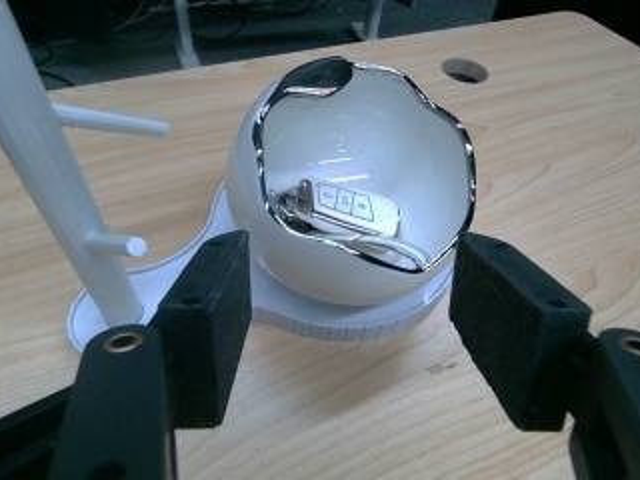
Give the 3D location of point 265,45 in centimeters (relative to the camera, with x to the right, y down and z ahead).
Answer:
(-22.3, -78.8, 174.6)

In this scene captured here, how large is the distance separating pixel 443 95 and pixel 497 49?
13.3 centimetres

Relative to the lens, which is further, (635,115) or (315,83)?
(635,115)

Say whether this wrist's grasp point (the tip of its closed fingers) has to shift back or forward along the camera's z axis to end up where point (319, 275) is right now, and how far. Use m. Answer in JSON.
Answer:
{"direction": "forward", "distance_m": 0.085}

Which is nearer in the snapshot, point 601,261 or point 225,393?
point 225,393

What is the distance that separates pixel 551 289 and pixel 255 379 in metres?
0.187

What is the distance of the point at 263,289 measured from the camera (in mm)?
255

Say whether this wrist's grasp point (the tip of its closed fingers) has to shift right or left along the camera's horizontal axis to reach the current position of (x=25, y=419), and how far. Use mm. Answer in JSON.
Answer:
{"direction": "left", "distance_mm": 49}

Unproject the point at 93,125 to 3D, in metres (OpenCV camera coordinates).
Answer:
(-0.085, -0.043, 0.161)

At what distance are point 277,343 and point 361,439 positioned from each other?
6.8 cm

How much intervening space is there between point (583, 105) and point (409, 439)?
38.9 centimetres

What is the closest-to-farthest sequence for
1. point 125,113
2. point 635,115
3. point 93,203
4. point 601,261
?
point 93,203 → point 601,261 → point 125,113 → point 635,115

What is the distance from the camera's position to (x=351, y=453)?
0.709 ft

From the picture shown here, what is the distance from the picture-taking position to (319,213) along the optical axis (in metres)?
0.261

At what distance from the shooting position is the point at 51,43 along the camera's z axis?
1.589m

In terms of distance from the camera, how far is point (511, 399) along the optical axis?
8.1 cm

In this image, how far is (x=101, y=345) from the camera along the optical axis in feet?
0.213

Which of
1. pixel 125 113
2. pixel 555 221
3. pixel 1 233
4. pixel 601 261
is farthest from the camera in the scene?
pixel 125 113

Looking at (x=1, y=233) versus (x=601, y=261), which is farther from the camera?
(x=601, y=261)

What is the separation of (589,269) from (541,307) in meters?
0.278

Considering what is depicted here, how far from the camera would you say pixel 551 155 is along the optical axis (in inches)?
15.07

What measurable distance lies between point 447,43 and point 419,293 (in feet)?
1.177

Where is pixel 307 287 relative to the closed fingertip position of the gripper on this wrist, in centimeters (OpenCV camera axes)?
(-1.3, 1.5, 9.8)

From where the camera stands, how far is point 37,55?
157.6cm

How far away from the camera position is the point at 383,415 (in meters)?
0.230

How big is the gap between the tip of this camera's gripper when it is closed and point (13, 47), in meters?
0.119

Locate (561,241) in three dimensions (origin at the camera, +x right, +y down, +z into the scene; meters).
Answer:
(0.176, 0.001, 0.319)
